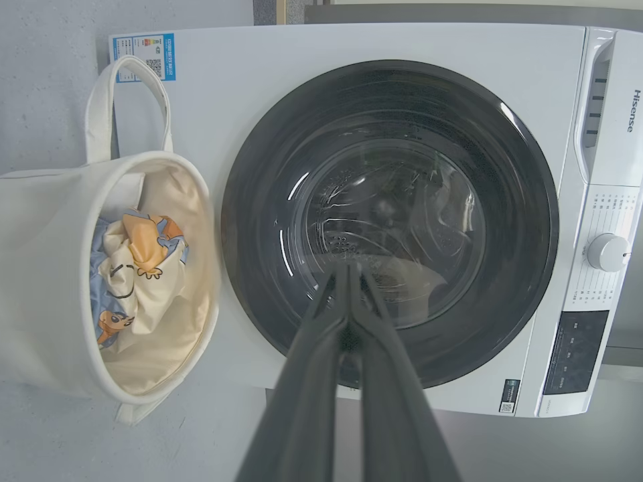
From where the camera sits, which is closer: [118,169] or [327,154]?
[118,169]

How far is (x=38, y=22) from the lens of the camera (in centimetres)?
46.3

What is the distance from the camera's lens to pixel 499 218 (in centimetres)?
44.2

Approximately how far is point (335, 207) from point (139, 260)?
27.6 centimetres

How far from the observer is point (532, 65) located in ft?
1.302

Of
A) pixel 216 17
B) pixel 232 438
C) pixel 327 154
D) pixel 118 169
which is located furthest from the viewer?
pixel 232 438

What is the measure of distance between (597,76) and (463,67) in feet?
0.571

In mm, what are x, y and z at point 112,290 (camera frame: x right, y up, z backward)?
(-215, -52, -366)

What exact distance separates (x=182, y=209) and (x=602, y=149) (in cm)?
62.0

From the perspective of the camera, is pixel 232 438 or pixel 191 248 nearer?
pixel 191 248

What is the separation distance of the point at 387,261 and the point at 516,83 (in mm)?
315

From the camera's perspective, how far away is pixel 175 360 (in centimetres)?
49.9

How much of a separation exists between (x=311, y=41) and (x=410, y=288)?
39.8 cm

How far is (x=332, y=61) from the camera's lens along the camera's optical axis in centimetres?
46.0

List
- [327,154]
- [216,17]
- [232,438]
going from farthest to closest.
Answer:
[232,438], [216,17], [327,154]

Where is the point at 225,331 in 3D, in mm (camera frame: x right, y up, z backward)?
(-172, -165, -628)

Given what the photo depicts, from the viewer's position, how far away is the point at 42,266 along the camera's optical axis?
0.351 metres

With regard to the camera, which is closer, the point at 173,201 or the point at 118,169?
the point at 118,169

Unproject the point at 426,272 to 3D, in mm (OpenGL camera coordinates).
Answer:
(168, -52, -513)

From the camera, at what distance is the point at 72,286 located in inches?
13.30

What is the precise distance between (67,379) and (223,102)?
405mm

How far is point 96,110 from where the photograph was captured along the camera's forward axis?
0.370m

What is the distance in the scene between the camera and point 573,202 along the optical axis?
42.8 centimetres
